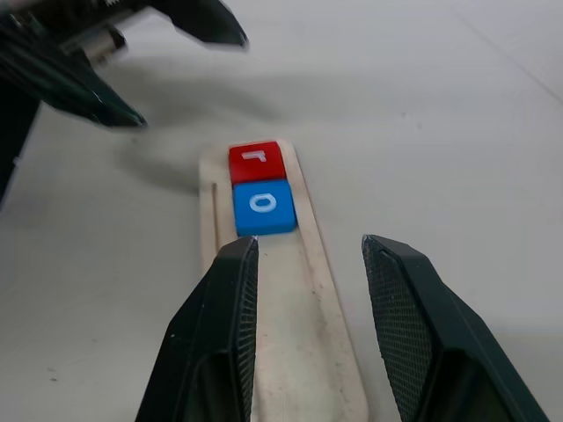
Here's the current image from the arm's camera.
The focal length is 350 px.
Input: Which one is more in the foreground, pixel (100, 115) or pixel (288, 164)?
Output: pixel (100, 115)
Input: Which one is more in the foreground, pixel (194, 221) or pixel (418, 279)?
Output: pixel (418, 279)
Input: Which one is more in the foreground, pixel (332, 360) or pixel (236, 394)?
Output: pixel (236, 394)
Input: Please report the distance between the lens and pixel (99, 18). (in millimeters) Roughly is fine. Say it as you would aloud.
Output: one hundred seventy-one millimetres
